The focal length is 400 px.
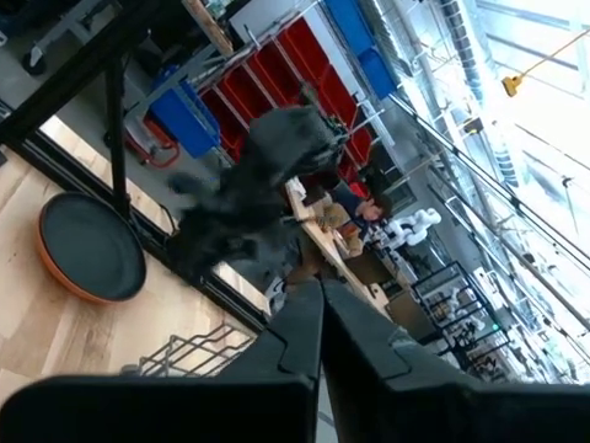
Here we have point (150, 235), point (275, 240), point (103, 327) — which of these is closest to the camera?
point (275, 240)

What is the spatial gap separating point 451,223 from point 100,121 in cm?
445.3

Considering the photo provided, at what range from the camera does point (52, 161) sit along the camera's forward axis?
67.5 centimetres

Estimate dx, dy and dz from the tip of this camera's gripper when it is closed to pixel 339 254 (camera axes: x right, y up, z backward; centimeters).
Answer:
(31.1, -21.4, -275.6)

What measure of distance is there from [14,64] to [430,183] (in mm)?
4712

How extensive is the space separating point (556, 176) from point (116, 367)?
17.659 feet

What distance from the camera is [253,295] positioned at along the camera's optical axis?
1098 mm

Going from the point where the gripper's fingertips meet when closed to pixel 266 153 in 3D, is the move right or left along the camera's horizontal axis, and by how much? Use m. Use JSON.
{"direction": "left", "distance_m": 0.037}

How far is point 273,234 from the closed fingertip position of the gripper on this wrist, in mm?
357

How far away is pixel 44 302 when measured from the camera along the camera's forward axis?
0.514 metres

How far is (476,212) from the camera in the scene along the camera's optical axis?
5394 mm

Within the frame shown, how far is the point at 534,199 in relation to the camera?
5061mm

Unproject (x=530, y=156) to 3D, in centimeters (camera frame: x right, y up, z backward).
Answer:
(293.8, 80.7, -505.6)

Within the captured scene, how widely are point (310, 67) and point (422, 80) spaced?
6.356 feet

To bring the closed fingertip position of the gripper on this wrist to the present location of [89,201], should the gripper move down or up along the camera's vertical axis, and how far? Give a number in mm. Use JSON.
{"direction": "up", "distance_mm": 53}

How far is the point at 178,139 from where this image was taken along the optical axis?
8.572 ft

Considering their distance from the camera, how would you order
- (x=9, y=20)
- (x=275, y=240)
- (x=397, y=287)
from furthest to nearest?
(x=397, y=287), (x=9, y=20), (x=275, y=240)

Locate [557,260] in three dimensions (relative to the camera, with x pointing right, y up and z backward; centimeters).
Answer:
(319.4, -47.2, -492.7)

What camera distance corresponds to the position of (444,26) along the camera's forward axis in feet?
14.963

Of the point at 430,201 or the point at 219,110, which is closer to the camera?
the point at 219,110

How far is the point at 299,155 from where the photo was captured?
0.427 m

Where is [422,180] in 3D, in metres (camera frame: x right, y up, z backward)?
(1.684, 0.547, -5.353)

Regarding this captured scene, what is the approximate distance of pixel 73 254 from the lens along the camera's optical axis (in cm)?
57.8

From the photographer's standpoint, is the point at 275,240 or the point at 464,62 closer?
the point at 275,240

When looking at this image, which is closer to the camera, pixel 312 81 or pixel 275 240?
pixel 275 240

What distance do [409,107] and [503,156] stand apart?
1.347 meters

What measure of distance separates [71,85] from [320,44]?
3.258 m
